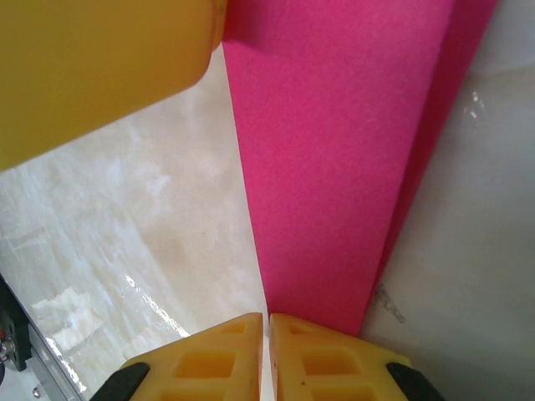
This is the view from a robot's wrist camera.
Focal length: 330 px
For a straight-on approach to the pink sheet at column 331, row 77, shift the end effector 1 cm right and 7 cm up.
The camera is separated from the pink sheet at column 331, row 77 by 6 cm.
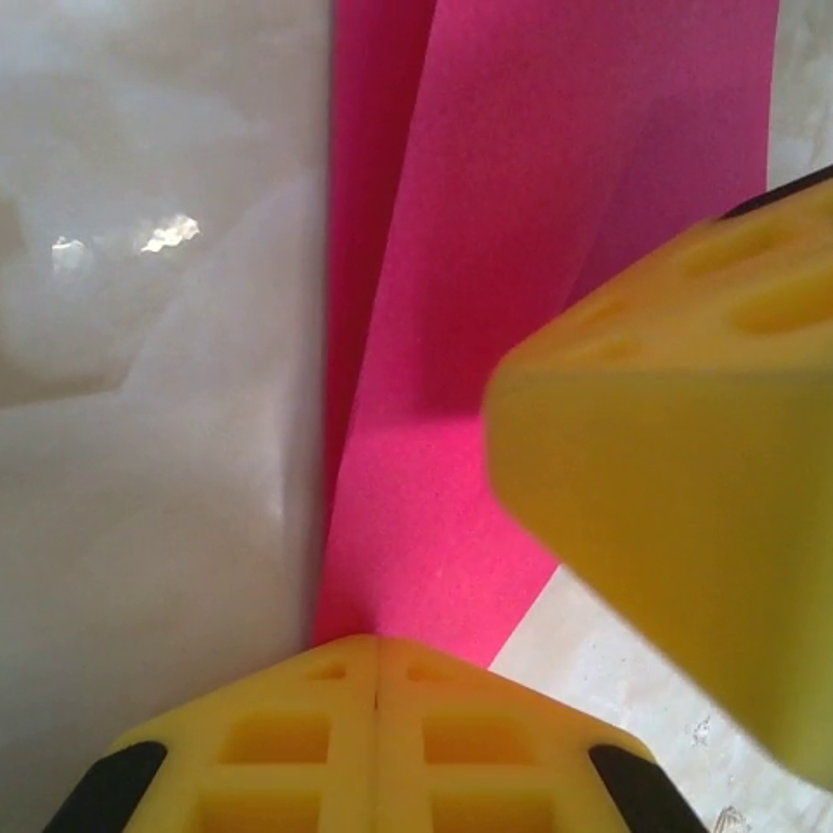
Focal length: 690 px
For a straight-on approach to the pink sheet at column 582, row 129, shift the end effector 3 cm right and 7 cm up.
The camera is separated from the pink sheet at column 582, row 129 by 10 cm.
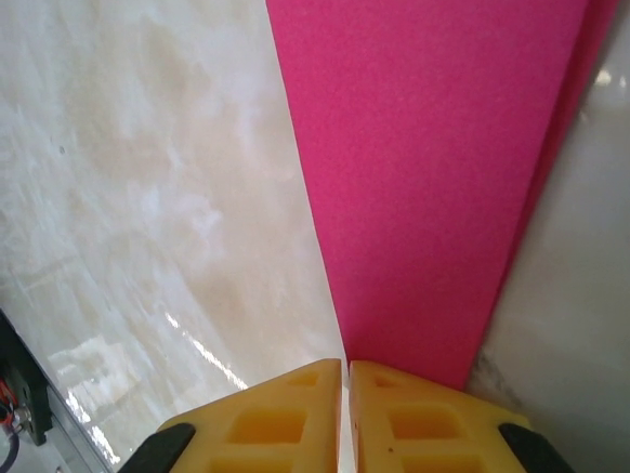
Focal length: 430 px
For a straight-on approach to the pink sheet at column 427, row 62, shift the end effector 1 cm right and 7 cm up.
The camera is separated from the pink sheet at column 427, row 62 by 7 cm.
